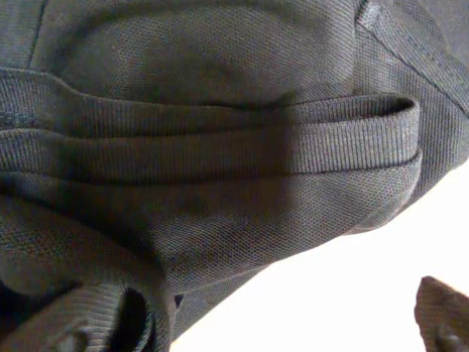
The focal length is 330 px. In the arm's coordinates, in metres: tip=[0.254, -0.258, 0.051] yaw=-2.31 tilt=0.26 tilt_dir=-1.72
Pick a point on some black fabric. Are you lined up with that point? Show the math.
Black fabric: pixel (195, 130)
Where the gripper would land: (256, 268)
Error right in the image: about -0.016 m
Error up in the image: about 0.043 m
Image right, in the arm's axes = (cos(yaw), sin(yaw)) = (cos(-2.31), sin(-2.31)) = (-0.674, -0.739)
Image up, in the arm's axes = (-sin(yaw), cos(yaw)) = (0.739, -0.674)
Move = error right * image right + error up * image up = -0.016 * (-0.674, -0.739) + 0.043 * (0.739, -0.674) = (0.043, -0.017) m
New position = tip + move = (0.254, -0.258) + (0.043, -0.017) = (0.297, -0.275) m
Distance to move = sqrt(0.043^2 + (-0.017)^2) = 0.046 m
Lined up (within 0.02 m)? 0.046 >= 0.02, so no
